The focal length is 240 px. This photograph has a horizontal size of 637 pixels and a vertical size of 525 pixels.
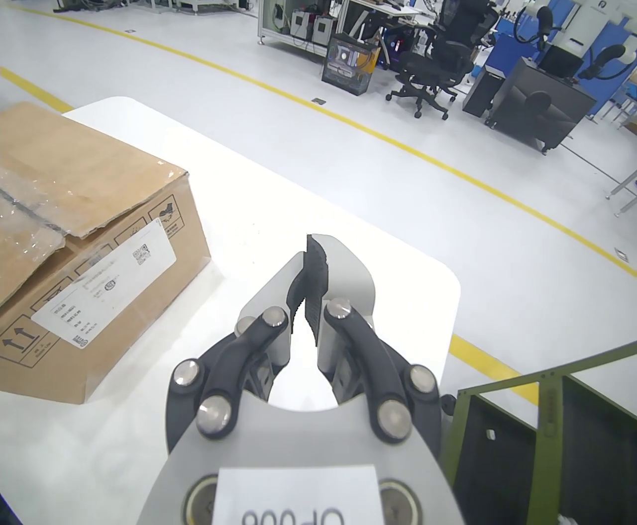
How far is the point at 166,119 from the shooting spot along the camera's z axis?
0.597m

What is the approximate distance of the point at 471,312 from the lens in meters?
1.128

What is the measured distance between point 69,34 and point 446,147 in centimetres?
453.9

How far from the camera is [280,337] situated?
83mm

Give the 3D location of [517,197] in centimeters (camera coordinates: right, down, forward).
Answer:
(170.8, -48.2, 181.1)

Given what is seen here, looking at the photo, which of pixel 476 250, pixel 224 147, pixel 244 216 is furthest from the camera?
pixel 476 250

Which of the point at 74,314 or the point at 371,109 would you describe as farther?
the point at 371,109

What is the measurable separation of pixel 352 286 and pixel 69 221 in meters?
0.236

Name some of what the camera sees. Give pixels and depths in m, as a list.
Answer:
- white label (103, 284): 0.218 m
- box (74, 164): 0.234 m

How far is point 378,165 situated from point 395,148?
13.54 inches

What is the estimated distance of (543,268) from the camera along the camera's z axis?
1395mm

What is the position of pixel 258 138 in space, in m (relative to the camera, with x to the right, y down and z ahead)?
(-0.349, -0.835, 1.680)

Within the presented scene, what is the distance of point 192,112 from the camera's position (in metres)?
1.768

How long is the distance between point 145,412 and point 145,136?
0.570 metres

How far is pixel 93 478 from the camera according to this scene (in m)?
0.220

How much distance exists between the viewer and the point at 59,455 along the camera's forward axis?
225 mm

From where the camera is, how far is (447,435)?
797 mm

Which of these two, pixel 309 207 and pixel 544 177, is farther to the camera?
pixel 544 177
